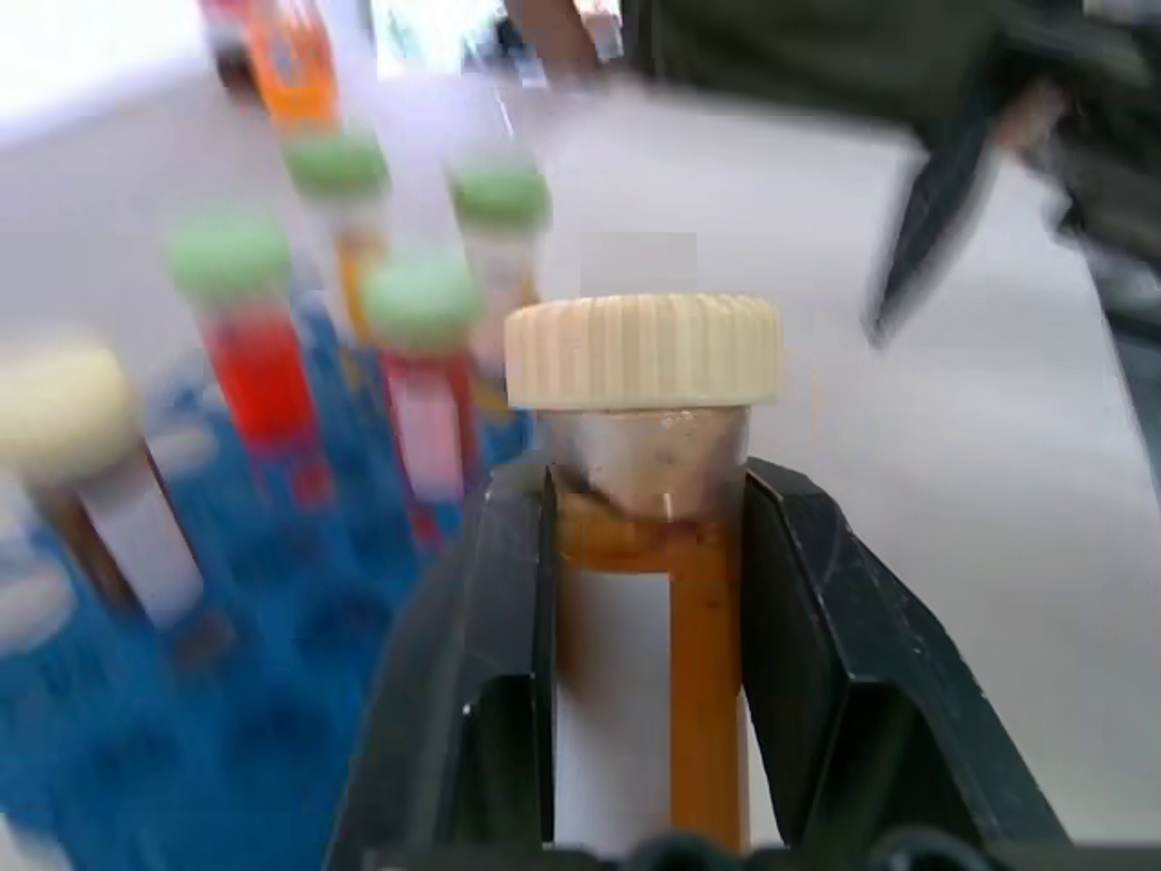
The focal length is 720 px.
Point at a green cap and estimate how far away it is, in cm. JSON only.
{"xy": [421, 300], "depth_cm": 19.9}
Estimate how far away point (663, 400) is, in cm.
7.7
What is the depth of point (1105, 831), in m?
0.207
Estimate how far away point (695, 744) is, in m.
0.084
